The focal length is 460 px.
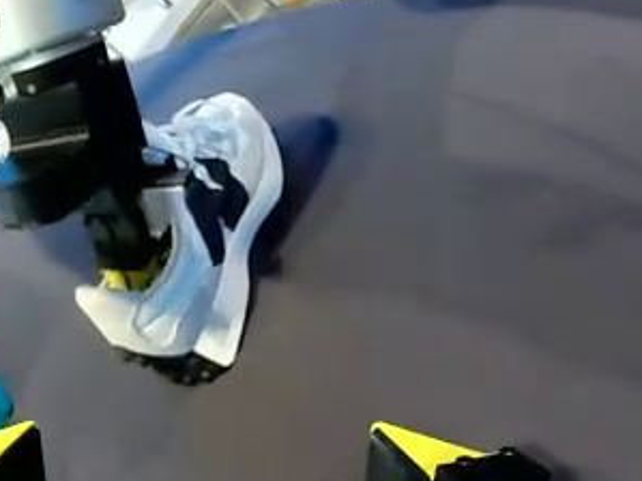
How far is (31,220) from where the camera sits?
0.197 meters

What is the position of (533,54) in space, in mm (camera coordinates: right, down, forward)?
(203, -165, 359)

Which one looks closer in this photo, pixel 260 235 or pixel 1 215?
pixel 1 215

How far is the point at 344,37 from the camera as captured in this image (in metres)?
0.504

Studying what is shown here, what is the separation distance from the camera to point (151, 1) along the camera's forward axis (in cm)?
321.2

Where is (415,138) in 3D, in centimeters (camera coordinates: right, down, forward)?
(8.2, -8.5, 37.4)

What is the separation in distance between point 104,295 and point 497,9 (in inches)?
18.13

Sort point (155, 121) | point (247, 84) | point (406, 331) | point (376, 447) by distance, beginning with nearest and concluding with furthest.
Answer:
point (376, 447) → point (406, 331) → point (247, 84) → point (155, 121)

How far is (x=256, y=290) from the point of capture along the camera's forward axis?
1.207ft

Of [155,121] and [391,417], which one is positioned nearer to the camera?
[391,417]

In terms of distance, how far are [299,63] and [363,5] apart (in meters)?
0.119

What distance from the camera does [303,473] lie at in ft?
0.880

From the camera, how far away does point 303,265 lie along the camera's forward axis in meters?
0.361

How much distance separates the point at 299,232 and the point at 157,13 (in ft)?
10.769

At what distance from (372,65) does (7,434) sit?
458mm

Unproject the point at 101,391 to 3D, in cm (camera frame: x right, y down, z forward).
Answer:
(-20.8, 14.9, 38.7)

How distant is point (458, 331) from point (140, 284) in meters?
0.224

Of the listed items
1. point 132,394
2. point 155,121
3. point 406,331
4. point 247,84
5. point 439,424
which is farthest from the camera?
point 155,121

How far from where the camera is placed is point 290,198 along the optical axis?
16.02 inches

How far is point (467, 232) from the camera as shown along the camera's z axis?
1.014 ft

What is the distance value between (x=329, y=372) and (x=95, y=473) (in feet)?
0.787

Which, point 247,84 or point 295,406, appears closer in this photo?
point 295,406

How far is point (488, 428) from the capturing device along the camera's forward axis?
0.773ft
